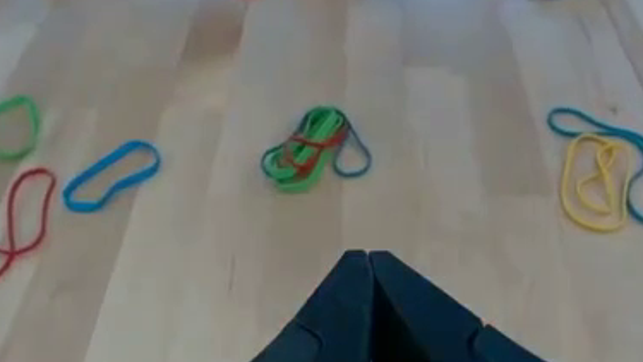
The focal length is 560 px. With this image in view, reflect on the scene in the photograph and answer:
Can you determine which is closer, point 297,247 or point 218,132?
point 297,247

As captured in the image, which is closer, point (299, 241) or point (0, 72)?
point (299, 241)

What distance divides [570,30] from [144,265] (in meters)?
0.41

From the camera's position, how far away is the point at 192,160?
0.40 metres

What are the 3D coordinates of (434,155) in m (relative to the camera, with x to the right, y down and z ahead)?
(0.080, -0.018, 0.402)

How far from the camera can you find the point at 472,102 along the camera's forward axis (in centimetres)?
43.8

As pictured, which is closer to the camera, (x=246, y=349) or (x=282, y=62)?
(x=246, y=349)

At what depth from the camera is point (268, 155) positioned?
0.40 metres

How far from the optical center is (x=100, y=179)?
38.5 cm

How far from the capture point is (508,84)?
45.2 cm

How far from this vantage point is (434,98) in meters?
0.44

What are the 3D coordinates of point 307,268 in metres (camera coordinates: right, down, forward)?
(-0.009, 0.054, 0.343)

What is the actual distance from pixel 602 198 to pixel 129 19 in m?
0.42

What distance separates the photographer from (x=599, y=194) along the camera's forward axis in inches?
15.05

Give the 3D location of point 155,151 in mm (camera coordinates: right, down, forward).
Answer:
(-122, -21, 401)

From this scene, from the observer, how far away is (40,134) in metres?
0.41

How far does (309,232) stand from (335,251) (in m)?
0.02

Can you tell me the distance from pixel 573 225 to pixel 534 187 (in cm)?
3.6

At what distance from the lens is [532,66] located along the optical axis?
0.47m

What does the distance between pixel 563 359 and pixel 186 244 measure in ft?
0.76

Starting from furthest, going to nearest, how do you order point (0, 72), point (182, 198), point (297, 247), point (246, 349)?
point (0, 72), point (182, 198), point (297, 247), point (246, 349)

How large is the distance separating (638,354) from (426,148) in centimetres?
18.2

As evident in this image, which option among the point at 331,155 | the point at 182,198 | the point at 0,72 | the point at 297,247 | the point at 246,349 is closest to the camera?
the point at 246,349
